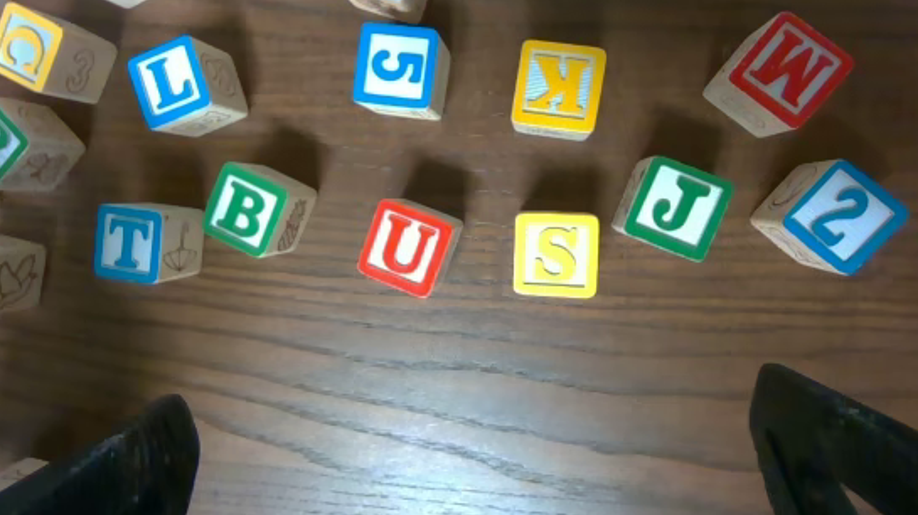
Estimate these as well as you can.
- the green-topped cube @ [669, 216] L/R of the gripper: Right.
- forward reach from the jaw tips to the green-topped cube @ [669, 216]: 105 millimeters.
- the yellow-topped end cube @ [556, 238] left/right of gripper: Right.
- the yellow-topped end cube @ [556, 238] ahead of fingertips along the approach axis: 107 millimeters.
